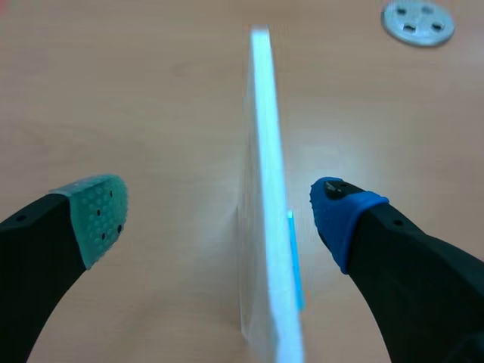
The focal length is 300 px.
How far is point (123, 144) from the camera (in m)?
0.26
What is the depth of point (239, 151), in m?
0.26
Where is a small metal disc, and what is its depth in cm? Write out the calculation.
Position in the image: (417, 20)
Opposite edges: (382, 23), (454, 23)
Size in the image = 454 - 382 = 72 px
Actual size ~ 8.7 cm
Distance = focal length * actual size / size in the image = 300 * 8.7 / 72 = 36.2 cm
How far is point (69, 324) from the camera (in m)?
0.19
